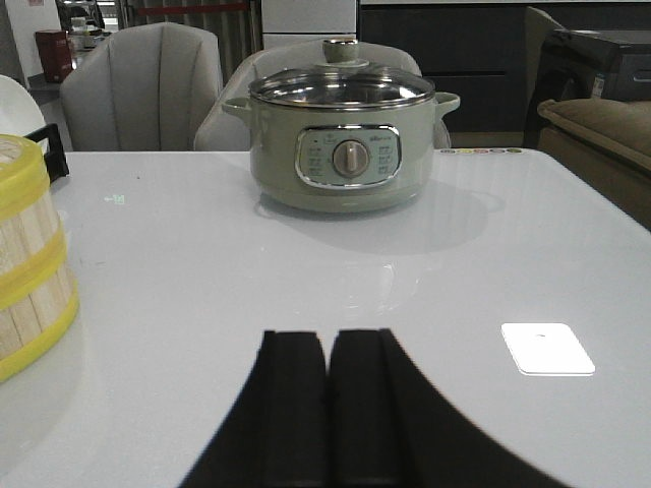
From where this photo was taken, how far away is the spot at pixel x=243, y=178 in inches?

Judging by eye, the spot at pixel x=243, y=178 is 29.8 inches from the camera.

I want to know how far the spot at pixel x=536, y=171 is from the camera. Answer in inches.

The spot at pixel x=536, y=171 lies at roughly 30.6 inches from the camera.

Work out how far the spot at pixel x=313, y=320 is from the camera's viewpoint. Answer in inches.

Along the camera's viewing axis, the spot at pixel x=313, y=320 is 16.9 inches out.

How far does the camera sit from the spot at pixel x=472, y=399 in inches?

The depth at the spot at pixel x=472, y=399 is 13.8 inches.

Depth estimate for the spot at pixel x=59, y=280, please. Answer in inches.

The range from the camera to the spot at pixel x=59, y=280 is 16.4 inches.

